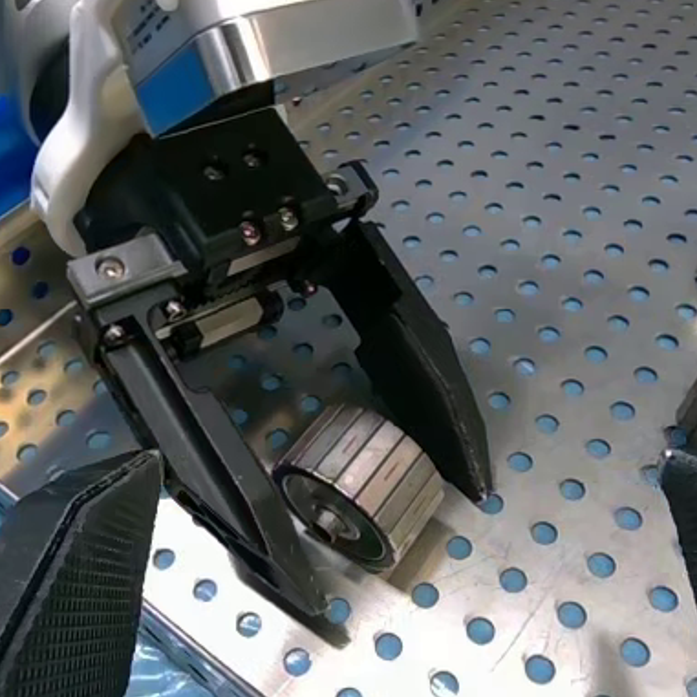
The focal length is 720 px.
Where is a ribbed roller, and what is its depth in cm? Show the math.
Location: (357, 478)
Endpoints: (302, 436), (417, 532)
Span in pixels = √((417 - 302)² + (532 - 436)²) = 150 px
Actual span ≈ 3.3 cm
Depth = focal length · actual span / span in pixels = 720 · 3.3 / 150 = 15.8 cm
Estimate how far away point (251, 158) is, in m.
0.166
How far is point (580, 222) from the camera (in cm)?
24.6
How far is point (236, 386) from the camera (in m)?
0.215
